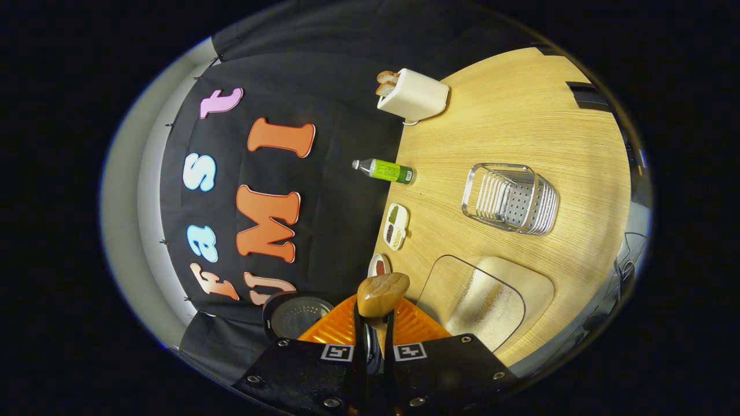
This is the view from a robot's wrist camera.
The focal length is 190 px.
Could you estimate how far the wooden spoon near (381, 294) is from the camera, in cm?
~9.6 cm
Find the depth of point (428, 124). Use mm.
~512 mm
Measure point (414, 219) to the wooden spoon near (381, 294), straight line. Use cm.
~47.9 cm
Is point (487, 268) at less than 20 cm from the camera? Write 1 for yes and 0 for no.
0
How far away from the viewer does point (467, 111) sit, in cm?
~33.1 cm
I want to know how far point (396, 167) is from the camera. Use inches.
~21.2 in
